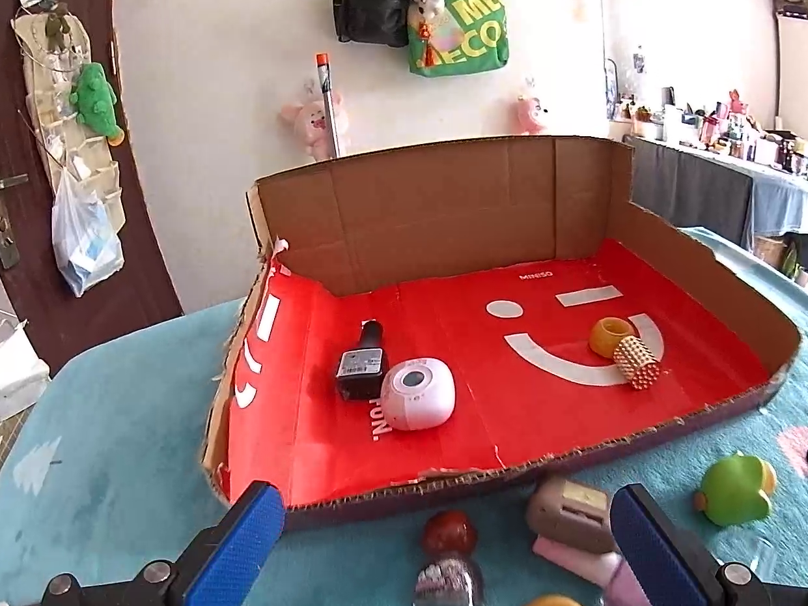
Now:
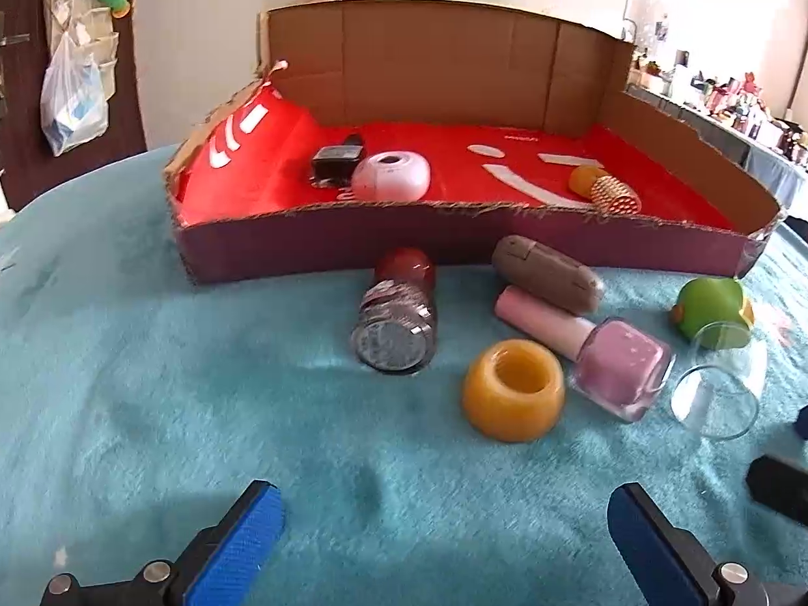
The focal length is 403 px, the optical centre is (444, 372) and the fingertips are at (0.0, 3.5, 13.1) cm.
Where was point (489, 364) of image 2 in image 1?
out of view
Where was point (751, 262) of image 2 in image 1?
[774, 393]
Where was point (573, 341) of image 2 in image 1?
[600, 577]
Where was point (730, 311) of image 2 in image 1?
[749, 496]
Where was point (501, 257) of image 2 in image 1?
[533, 521]
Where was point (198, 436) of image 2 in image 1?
out of view
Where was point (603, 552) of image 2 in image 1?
out of view
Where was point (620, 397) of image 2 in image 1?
out of view
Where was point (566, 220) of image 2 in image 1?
[591, 455]
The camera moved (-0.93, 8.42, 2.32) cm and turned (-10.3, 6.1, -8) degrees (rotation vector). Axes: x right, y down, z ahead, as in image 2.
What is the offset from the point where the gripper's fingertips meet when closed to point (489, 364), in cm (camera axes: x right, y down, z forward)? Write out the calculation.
Same point in image 1: out of view, so can't triangulate
Depth by eye ≈ 13.5 cm
Right of the camera = (x − centre x) × depth / focal length = (489 − 444) × 13.5 / 403 = 1.5 cm
Down from the camera = (y − centre y) × depth / focal length = (364 − 372) × 13.5 / 403 = -0.3 cm
From the fingertips = (right, down, depth) − fingertips = (1.5, -0.3, 13.5) − (0.0, 3.5, 13.1) = (1.5, -3.8, 0.4) cm
Between the fingers? no
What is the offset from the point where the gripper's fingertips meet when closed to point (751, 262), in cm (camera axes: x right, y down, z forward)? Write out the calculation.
Same point in image 1: (774, 393)
Lens distortion: too large to triangulate
Depth by eye ≈ 22.0 cm
Right of the camera ≈ 22.1 cm
Down from the camera ≈ -8.0 cm
From the fingertips = (right, down, depth) − fingertips = (22.1, -8.0, 22.0) − (0.0, 3.5, 13.1) = (22.1, -11.5, 8.9) cm
Between the fingers? no
